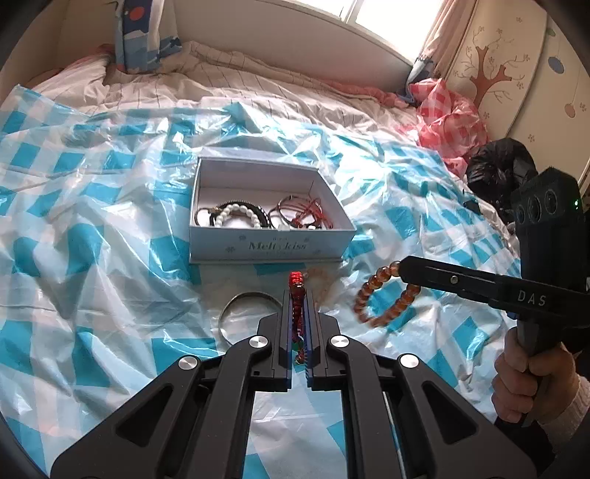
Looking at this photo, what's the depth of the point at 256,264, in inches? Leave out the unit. 9.3
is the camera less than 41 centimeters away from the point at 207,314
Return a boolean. true
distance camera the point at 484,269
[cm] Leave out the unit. 33.4
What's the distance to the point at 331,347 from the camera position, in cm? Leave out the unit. 7.7
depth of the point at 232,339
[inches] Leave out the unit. 6.9
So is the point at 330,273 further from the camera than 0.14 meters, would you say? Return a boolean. true
